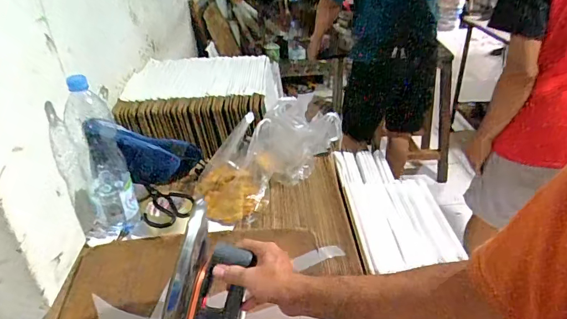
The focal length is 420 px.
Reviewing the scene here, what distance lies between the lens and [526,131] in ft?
3.985

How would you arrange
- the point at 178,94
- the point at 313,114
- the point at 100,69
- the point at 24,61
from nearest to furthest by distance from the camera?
the point at 24,61 → the point at 100,69 → the point at 178,94 → the point at 313,114

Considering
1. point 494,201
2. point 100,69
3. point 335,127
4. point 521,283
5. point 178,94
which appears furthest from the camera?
point 178,94

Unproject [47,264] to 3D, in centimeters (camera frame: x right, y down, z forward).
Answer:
(-41.2, 18.4, 73.4)

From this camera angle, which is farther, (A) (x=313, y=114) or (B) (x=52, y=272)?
(A) (x=313, y=114)

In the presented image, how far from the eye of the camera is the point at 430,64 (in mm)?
2384

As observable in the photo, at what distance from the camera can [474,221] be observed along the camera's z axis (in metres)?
1.476

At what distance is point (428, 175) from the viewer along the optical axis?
2.422m

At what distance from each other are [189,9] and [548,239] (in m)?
2.723

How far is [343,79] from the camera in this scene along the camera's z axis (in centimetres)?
241.0

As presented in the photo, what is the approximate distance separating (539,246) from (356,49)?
5.911 ft

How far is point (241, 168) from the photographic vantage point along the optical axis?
975 mm

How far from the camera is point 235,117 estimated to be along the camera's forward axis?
1494mm

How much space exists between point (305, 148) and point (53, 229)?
1.750ft

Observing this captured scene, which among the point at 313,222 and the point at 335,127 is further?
the point at 335,127

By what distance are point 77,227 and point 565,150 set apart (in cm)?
130.9

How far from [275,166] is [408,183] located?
0.328 m

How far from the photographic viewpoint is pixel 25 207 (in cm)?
67.3

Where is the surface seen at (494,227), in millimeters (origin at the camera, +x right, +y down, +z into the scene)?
(685, 219, 1345)

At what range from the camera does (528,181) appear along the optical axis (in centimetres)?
133.7

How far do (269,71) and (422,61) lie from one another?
0.992 meters

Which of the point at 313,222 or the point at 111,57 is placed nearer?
the point at 313,222

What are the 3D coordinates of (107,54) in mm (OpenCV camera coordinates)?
(-661, -393, 1580)
